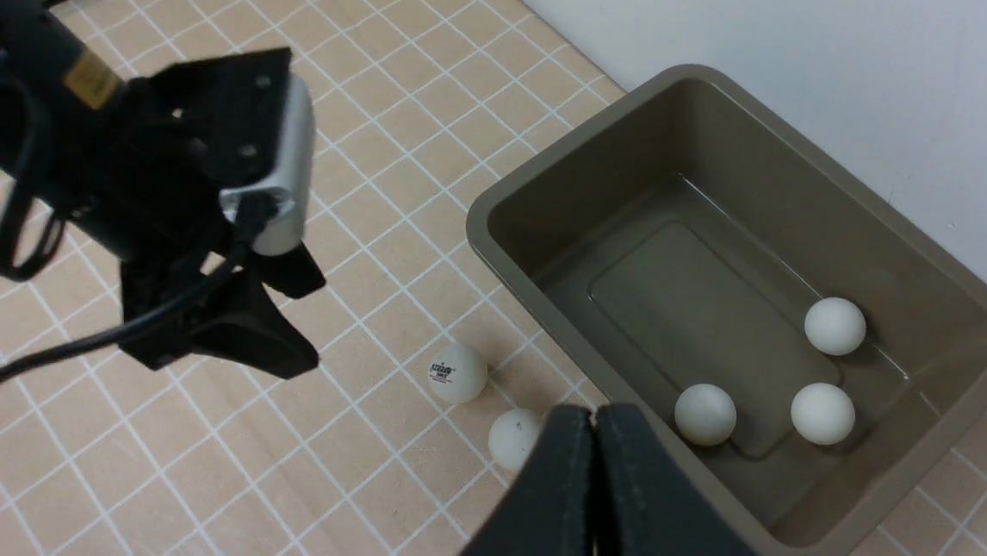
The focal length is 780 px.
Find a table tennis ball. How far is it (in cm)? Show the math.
Location: (824, 415)
Opposite edges: (801, 435), (844, 392)
Apparent size = √((844 - 801)² + (435 - 392)²) = 61 px
True size ≈ 3.9 cm
Distance from the camera = focal length × true size / apparent size = 780 × 3.9 / 61 = 49.9 cm
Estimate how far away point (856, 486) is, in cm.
45.3
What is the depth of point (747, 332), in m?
0.568
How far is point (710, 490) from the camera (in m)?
0.425
